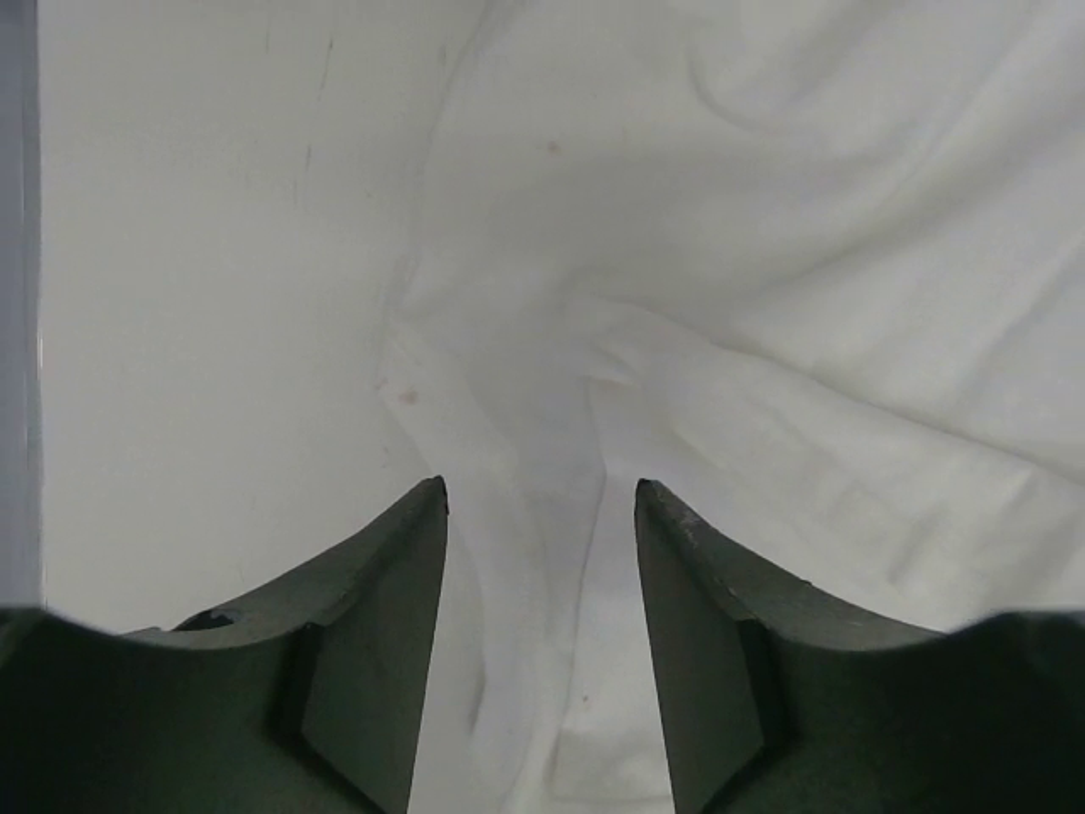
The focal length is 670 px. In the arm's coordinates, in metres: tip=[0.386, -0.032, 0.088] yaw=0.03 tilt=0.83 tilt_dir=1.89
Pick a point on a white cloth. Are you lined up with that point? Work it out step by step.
White cloth: at (748, 253)
Spot straight below the gripper: (608, 449)
Error right in the image ≈ 0.043 m
Error up in the image ≈ 0.061 m
Image right, in the arm's axes = (cos(yaw), sin(yaw)) = (cos(0.03), sin(0.03)) = (1.000, 0.030)
Image up, in the arm's axes = (-sin(yaw), cos(yaw)) = (-0.030, 1.000)
Move = error right · image right + error up · image up = 0.043 · (1.000, 0.030) + 0.061 · (-0.030, 1.000) = (0.041, 0.062) m
Goal = tip + move = (0.386, -0.032) + (0.041, 0.062) = (0.427, 0.030) m
Distance to move = √(0.041² + 0.062²) = 0.074 m
Lined up (within 0.02 m)? 0.074 ≥ 0.02, so no
